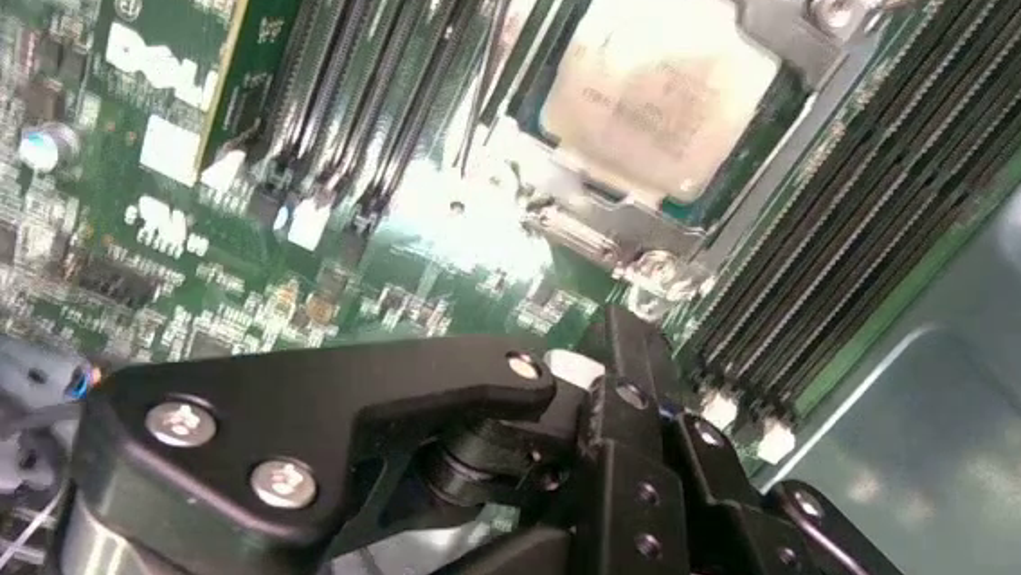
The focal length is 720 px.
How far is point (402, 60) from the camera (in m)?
0.160
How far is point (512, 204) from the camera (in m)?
0.175
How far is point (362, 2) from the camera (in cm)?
15.3
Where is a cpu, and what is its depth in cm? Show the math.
Pixel: (661, 82)
Endpoints: (571, 40), (744, 130)
Span in the image = √((744 - 571)² + (130 - 40)²) = 195 px
Real span ≈ 4.3 cm
Depth = focal length × real span / span in the image = 720 × 4.3 / 195 = 15.9 cm
